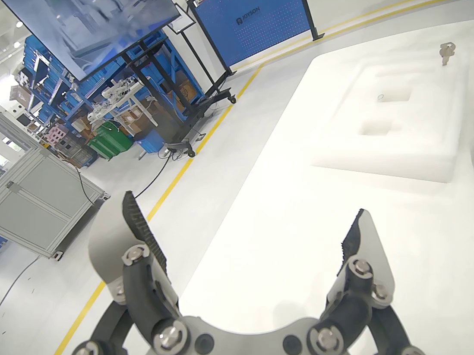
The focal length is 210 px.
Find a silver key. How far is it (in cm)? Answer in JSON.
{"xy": [447, 49], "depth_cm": 31.5}
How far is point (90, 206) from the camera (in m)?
2.484
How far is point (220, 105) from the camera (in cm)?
278.3
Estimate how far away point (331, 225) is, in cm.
28.7
